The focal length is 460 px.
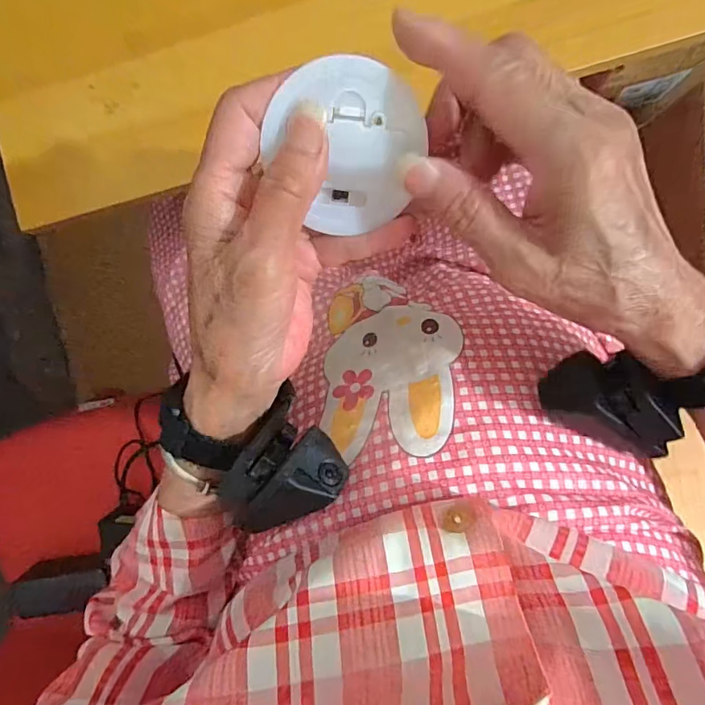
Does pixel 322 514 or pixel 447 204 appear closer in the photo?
pixel 447 204

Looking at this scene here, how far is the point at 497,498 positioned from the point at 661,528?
86mm

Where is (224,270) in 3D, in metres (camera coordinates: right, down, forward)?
(-0.049, -0.031, 0.176)

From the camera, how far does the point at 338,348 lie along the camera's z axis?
29.5cm

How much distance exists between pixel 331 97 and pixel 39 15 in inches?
13.15

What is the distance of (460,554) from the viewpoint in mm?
176

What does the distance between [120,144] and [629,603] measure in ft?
1.370

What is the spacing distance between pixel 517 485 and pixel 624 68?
0.565 meters

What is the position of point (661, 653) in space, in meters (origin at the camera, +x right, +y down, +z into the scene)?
(0.098, 0.095, 0.146)

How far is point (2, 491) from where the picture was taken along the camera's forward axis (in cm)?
64.4

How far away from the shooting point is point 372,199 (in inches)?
7.93

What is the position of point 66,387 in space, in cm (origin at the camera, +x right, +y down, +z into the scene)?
(-59.3, 7.3, 95.4)

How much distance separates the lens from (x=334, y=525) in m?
0.229

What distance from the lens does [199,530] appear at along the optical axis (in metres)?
0.239

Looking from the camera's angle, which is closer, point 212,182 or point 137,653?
point 212,182

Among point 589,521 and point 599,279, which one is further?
point 589,521

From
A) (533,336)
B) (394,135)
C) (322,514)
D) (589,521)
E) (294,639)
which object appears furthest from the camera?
(533,336)

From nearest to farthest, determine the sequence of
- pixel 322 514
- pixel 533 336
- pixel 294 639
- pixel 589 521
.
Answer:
pixel 294 639, pixel 589 521, pixel 322 514, pixel 533 336

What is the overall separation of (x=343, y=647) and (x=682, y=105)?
594mm

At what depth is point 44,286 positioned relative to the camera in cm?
91.9

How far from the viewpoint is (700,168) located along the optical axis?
18.50 inches

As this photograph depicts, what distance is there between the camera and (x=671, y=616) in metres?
0.148
